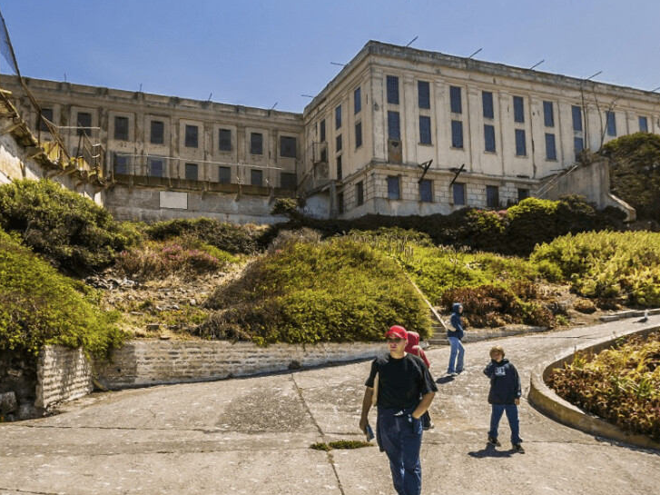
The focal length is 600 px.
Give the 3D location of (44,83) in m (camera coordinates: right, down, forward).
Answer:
(-18.08, -10.42, 36.59)

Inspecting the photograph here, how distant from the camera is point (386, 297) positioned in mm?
14730

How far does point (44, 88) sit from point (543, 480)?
38.5 m

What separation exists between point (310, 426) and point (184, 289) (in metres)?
8.68

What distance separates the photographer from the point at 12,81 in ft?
88.4

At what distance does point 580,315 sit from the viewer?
58.5 feet

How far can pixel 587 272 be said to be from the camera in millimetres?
21279

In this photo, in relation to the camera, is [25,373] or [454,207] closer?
[25,373]

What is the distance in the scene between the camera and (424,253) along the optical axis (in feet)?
76.0

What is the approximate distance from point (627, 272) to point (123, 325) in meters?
16.4

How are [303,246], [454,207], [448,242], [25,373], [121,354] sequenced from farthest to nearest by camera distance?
[454,207], [448,242], [303,246], [121,354], [25,373]

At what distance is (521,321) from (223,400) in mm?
9842

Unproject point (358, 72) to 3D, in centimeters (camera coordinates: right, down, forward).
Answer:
(166, -1058, 3586)

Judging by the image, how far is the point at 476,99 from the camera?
37678 mm

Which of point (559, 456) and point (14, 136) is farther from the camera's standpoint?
point (14, 136)

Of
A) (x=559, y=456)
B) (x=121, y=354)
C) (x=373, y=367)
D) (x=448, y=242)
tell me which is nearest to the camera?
(x=373, y=367)

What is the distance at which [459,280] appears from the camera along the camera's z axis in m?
19.4

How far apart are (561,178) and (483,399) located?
28.0 metres

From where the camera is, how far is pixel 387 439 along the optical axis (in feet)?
17.0

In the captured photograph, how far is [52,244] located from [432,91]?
26880mm

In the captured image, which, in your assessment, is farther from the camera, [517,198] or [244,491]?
[517,198]

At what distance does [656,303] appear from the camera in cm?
1839

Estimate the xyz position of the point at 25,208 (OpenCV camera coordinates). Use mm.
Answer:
(-8089, -1040, 15421)
